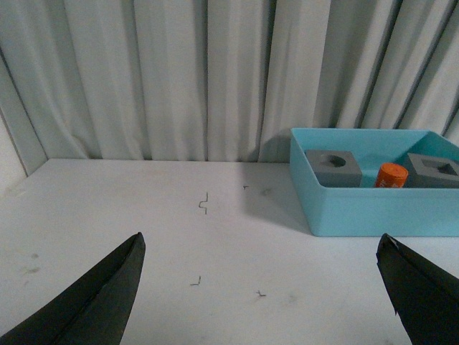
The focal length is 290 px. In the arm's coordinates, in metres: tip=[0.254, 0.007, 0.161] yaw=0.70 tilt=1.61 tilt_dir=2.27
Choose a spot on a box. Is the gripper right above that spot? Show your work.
Box: pixel (378, 215)
Going straight down, the gripper lands: below the image
Offset right in the image ≈ 0.232 m
Offset up in the image ≈ 0.287 m
Image right, in the arm's axes = (cos(yaw), sin(yaw)) = (cos(0.70), sin(0.70)) = (0.765, 0.644)
Image up, in the arm's axes = (-sin(yaw), cos(yaw)) = (-0.644, 0.765)
Move = offset right × image right + offset up × image up = 0.232 × (0.765, 0.644) + 0.287 × (-0.644, 0.765) = (-0.007, 0.369) m
New position = tip + move = (0.254, 0.007) + (-0.007, 0.369) = (0.247, 0.376) m
Distance to move = √((-0.007)² + 0.369²) = 0.369 m
Lined up (within 0.02 m)? 0.369 ≥ 0.02, so no
